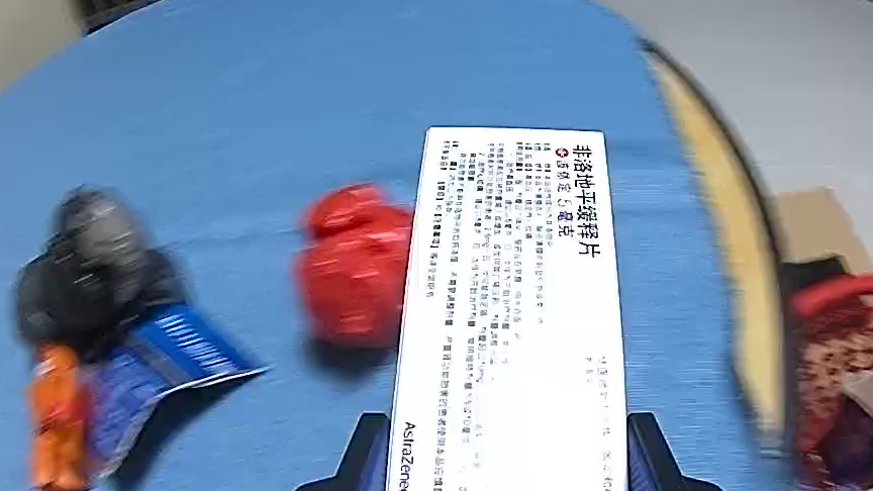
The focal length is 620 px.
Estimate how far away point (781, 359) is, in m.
0.23
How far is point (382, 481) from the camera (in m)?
0.11
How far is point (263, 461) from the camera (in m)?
0.23
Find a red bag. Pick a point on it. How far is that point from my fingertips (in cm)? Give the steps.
Where the fingertips would meet: at (499, 431), depth ≈ 13.1 cm
Red bag: at (353, 264), depth ≈ 23.1 cm
Ahead = object depth − fingertip depth = 23.1 − 13.1 = 10.0 cm
Right of the fingertips ≈ -5.6 cm
Down from the fingertips ≈ -3.7 cm
Straight-line distance = √(ahead² + right² + down²) = √(10.0² + (-5.6)² + (-3.7)²) = 12.0 cm
